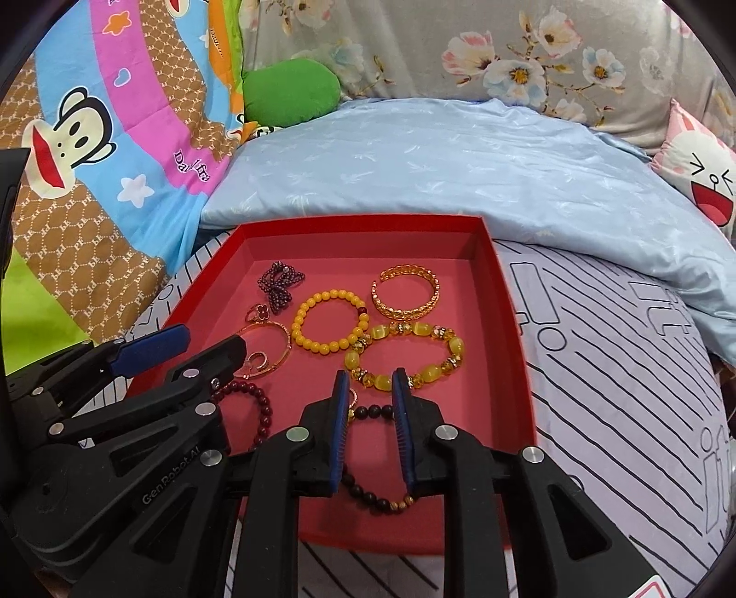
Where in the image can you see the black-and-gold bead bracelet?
[373, 495]

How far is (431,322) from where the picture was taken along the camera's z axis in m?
0.213

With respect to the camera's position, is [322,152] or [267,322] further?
[322,152]

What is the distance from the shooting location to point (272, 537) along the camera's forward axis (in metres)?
0.041

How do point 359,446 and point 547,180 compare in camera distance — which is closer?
point 359,446

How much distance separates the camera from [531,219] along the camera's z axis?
24.8 centimetres

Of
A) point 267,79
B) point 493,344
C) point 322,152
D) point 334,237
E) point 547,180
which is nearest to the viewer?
point 493,344

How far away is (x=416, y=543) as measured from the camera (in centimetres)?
11.0

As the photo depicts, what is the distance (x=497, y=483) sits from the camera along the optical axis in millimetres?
63

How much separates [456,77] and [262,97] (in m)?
0.624

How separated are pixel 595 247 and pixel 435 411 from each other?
0.280 m

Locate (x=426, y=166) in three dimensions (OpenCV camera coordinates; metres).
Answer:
(0.079, -0.197, 0.351)

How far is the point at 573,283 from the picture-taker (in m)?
0.223

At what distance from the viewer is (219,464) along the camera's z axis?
0.198 feet

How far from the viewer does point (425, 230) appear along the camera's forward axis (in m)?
0.243

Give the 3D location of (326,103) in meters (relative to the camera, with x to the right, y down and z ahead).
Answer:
(-0.140, -0.672, 0.745)

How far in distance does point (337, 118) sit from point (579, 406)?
0.862m

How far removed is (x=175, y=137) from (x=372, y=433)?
57.6 cm
